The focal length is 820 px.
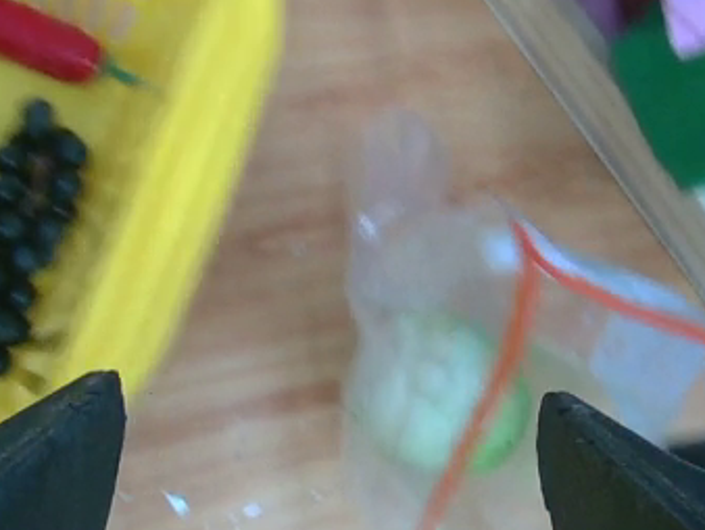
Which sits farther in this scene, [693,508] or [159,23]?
[159,23]

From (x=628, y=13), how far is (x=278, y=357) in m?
0.32

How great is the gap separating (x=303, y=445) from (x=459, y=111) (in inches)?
9.34

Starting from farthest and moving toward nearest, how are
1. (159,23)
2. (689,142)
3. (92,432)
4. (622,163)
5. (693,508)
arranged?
(622,163) > (689,142) > (159,23) > (92,432) > (693,508)

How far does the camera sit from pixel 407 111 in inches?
20.60

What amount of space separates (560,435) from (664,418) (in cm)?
16.5

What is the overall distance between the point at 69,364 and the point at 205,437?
24.6 centimetres

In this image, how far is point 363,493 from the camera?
468 mm

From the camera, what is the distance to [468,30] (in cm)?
55.0

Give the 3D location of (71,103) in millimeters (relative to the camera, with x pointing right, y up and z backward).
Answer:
(-153, 88, -444)

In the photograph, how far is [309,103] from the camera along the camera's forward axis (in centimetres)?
50.1

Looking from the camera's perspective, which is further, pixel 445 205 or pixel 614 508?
pixel 445 205

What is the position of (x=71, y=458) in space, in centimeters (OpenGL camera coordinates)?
(-4.1, -2.8, -11.7)

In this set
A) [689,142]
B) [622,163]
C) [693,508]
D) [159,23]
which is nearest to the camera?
[693,508]

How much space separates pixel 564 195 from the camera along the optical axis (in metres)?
0.55

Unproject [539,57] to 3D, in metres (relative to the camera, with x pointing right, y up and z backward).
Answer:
(0.125, 0.138, -0.554)

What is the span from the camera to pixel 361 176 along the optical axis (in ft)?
1.66

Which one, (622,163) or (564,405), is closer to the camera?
(564,405)

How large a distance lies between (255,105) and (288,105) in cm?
26.8

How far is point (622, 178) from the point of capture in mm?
564

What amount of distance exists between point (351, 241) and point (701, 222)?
0.759ft

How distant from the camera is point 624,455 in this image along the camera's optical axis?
108 mm

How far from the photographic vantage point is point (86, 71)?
1.402ft
